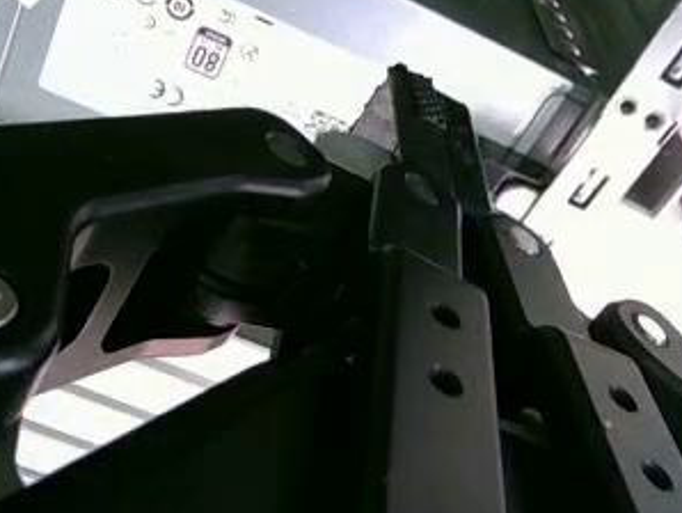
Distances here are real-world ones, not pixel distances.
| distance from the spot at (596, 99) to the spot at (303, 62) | 2.8 inches. |
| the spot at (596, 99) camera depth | 8.5 inches. |
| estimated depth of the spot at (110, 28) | 8.4 inches. |
